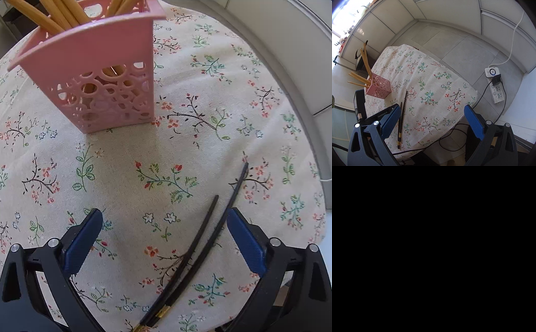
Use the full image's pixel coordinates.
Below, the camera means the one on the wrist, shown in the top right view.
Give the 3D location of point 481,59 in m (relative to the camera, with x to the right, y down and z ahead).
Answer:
(0.336, -0.169, 0.440)

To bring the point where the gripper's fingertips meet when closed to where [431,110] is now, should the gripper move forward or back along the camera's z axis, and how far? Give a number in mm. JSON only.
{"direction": "forward", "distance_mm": 84}

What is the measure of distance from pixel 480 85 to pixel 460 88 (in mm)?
297

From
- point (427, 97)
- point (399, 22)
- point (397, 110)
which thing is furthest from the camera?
point (399, 22)

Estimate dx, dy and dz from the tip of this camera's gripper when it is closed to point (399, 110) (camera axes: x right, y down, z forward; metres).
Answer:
(-0.051, 0.002, -0.025)

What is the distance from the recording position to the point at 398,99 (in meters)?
0.28

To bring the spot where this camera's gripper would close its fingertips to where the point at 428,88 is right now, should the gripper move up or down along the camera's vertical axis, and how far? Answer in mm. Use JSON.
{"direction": "up", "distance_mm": 22}

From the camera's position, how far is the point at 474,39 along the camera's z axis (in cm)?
50.4

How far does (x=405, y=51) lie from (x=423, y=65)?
170 millimetres

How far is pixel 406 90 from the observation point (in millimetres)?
274

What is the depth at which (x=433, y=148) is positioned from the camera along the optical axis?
1.316 feet

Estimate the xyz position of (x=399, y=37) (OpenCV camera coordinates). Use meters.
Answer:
(-0.564, -0.784, 1.067)

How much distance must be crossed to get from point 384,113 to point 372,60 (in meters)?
1.07

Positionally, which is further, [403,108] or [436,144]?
[436,144]

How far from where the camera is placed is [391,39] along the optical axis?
1.01 m

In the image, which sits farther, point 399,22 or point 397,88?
point 399,22

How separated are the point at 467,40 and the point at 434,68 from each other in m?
0.50

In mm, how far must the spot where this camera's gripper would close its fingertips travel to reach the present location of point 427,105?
97

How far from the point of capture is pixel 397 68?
334 millimetres

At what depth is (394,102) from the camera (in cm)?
28.4

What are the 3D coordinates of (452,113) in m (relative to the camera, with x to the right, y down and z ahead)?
(0.051, 0.074, 0.185)

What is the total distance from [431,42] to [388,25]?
31.86 inches

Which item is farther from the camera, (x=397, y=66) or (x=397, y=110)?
(x=397, y=66)

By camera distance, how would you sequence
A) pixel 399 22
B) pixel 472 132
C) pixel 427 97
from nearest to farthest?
pixel 427 97, pixel 472 132, pixel 399 22

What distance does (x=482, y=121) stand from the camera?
0.07 meters

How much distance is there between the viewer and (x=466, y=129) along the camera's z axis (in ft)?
1.22

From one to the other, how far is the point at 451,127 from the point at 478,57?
489 mm
